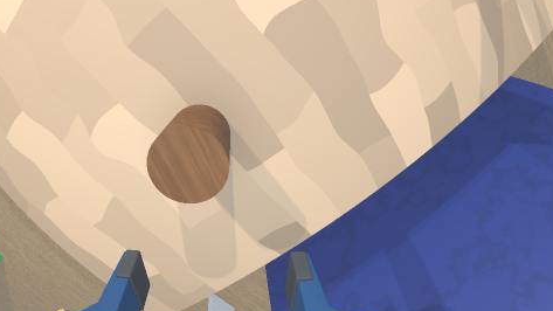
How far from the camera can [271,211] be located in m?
0.280

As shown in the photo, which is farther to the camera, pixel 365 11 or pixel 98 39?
pixel 365 11

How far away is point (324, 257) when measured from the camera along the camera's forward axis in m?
0.710

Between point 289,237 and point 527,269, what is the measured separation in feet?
1.570

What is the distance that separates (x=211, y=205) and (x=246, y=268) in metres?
0.098

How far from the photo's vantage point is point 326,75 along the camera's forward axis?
0.775ft

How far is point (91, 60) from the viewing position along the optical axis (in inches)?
7.75

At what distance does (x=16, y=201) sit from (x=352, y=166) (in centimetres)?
40.5

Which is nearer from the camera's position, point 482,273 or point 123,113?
point 123,113

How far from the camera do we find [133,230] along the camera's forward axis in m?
0.266

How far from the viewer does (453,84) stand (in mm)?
256

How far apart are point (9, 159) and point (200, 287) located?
28.9 cm

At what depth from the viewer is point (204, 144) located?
169mm

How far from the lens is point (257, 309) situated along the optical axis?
5.252 ft

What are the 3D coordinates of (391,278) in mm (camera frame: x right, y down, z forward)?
(262, 267, 533)

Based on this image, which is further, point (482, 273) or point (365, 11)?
point (482, 273)

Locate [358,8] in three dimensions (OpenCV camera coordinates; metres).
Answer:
(0.076, -0.132, 0.217)
